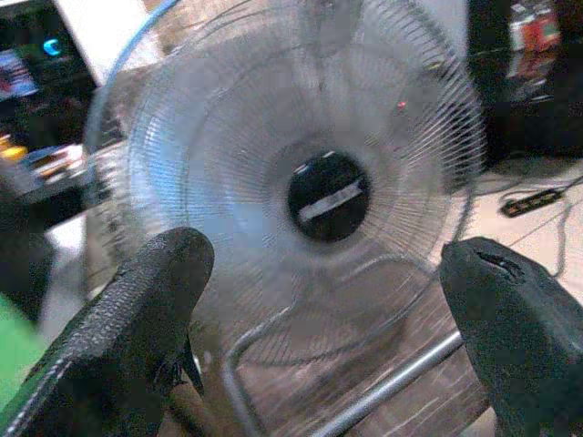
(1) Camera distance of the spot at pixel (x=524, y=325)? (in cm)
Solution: 7
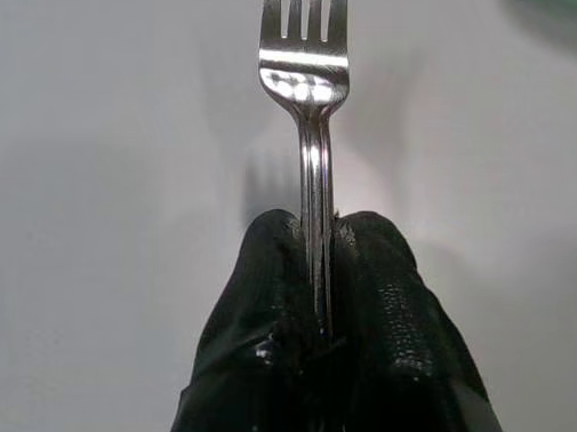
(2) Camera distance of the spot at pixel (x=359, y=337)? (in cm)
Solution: 7
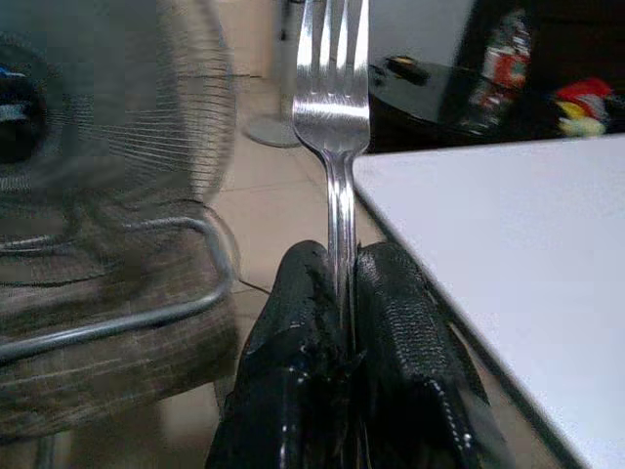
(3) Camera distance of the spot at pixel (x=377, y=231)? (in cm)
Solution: 30
